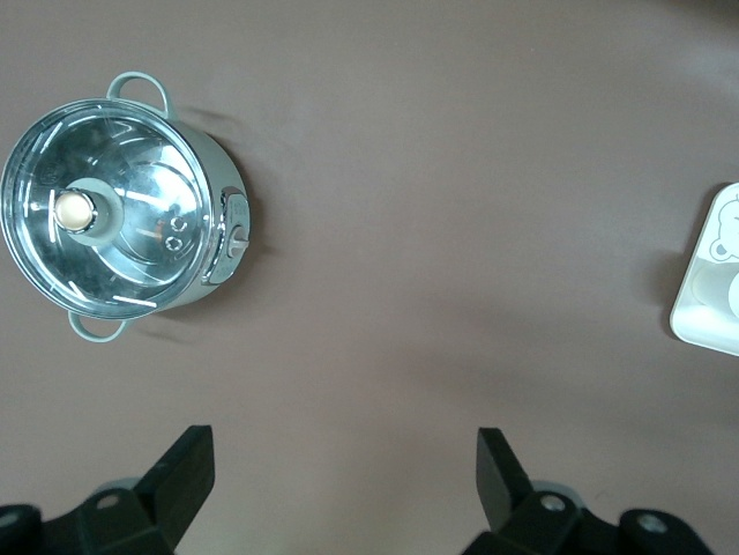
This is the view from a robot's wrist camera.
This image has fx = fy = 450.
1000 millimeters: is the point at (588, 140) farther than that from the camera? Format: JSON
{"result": false}
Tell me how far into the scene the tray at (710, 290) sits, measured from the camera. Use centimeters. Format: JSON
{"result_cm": 56.2}
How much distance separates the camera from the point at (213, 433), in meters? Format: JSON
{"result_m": 0.663}
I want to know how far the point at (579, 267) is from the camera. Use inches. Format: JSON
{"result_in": 24.0}
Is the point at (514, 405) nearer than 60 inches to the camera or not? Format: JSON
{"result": true}
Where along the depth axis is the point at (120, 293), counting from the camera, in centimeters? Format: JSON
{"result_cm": 54.0}
